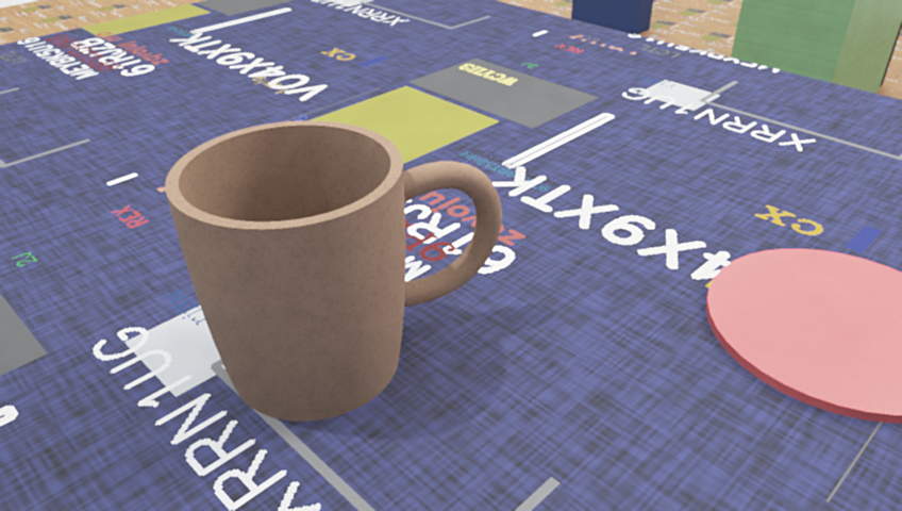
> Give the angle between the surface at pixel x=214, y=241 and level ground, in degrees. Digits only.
90
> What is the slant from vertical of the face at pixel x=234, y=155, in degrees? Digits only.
0
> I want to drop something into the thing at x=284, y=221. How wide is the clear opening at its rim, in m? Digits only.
0.07
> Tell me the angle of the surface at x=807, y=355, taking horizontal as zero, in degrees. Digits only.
0
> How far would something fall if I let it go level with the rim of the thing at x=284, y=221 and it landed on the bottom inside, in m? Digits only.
0.08
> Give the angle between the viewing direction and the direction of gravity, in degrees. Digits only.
56
